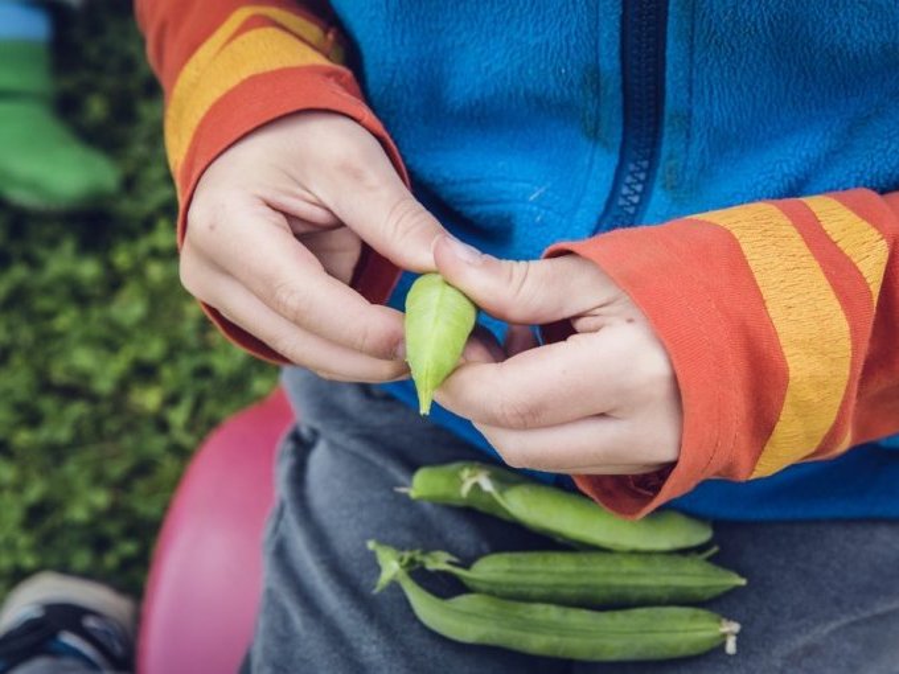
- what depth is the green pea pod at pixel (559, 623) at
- 13.7 in
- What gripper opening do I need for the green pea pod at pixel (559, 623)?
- 0.5 in
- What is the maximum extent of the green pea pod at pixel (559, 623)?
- 3.3 in
